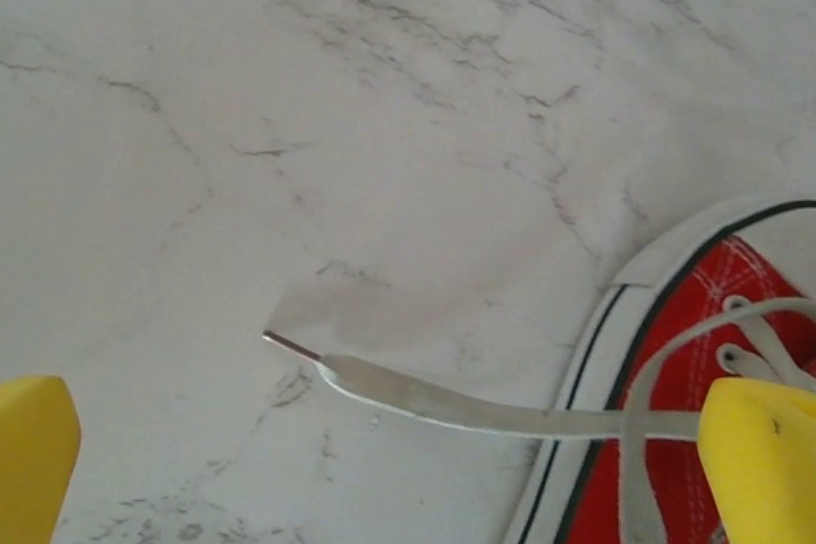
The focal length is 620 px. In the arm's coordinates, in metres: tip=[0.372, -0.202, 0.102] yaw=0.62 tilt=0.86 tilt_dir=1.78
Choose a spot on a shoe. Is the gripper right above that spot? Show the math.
Shoe: pixel (759, 290)
Going straight down, the gripper lands at: (256, 392)
Gap right in the image: about 0.158 m
Gap up in the image: about 0.034 m
Image right, in the arm's axes = (cos(yaw), sin(yaw)) = (cos(0.62), sin(0.62)) = (0.814, 0.581)
Image up, in the arm's axes = (-sin(yaw), cos(yaw)) = (-0.581, 0.814)
Move = gap right * image right + gap up * image up = 0.158 * (0.814, 0.581) + 0.034 * (-0.581, 0.814) = (0.109, 0.119) m
New position = tip + move = (0.372, -0.202) + (0.109, 0.119) = (0.481, -0.083) m
Length of the move = sqrt(0.109^2 + 0.119^2) = 0.161 m
Lined up (within 0.02 m)? 0.161 >= 0.02, so no
